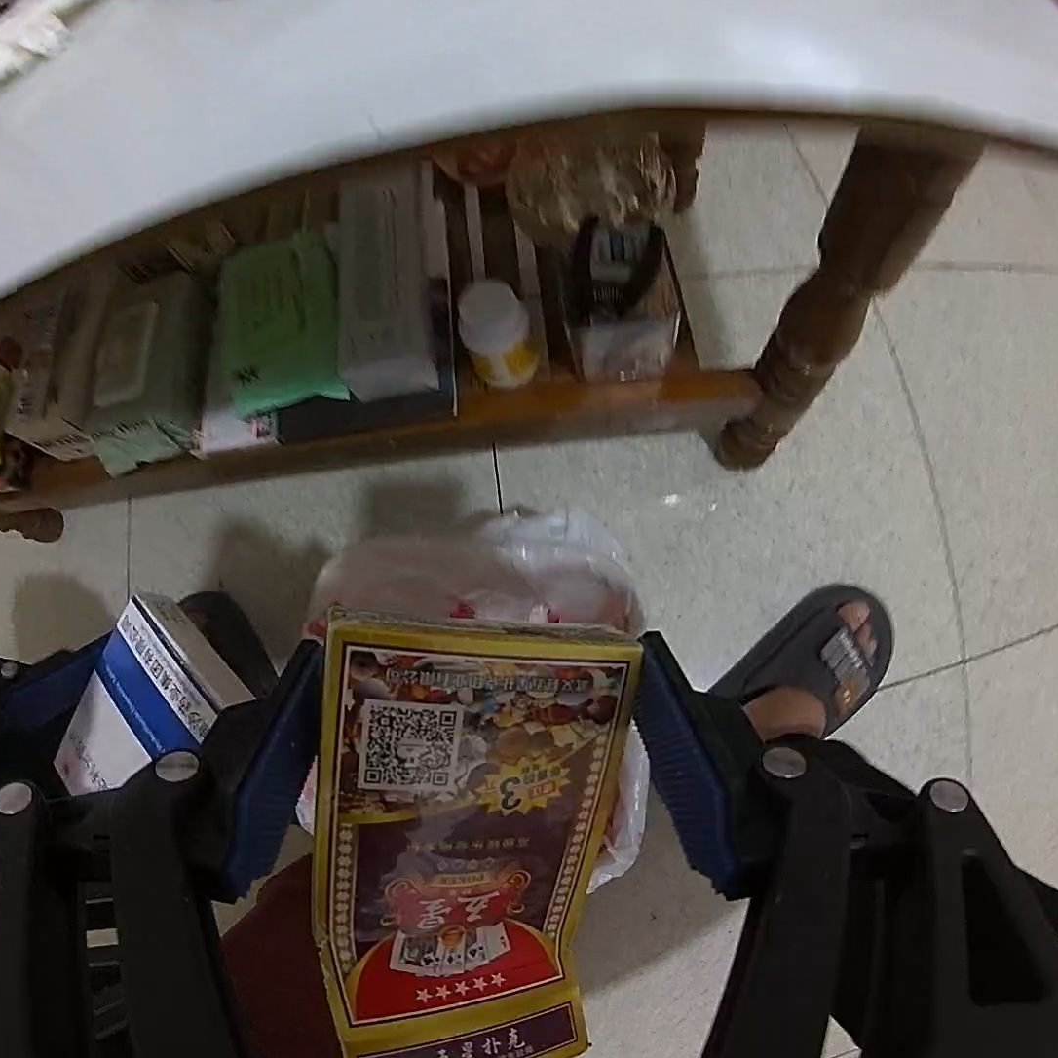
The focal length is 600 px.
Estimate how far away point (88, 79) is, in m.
0.14
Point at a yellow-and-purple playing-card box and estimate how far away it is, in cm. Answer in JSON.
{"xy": [466, 830], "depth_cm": 10.0}
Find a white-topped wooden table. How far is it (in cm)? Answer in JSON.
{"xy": [485, 21], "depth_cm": 10.8}
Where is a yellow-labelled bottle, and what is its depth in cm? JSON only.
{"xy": [500, 333], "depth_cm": 38.5}
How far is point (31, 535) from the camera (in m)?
0.68
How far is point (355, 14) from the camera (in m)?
0.12
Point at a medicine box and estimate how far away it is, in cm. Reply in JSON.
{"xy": [144, 703], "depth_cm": 15.3}
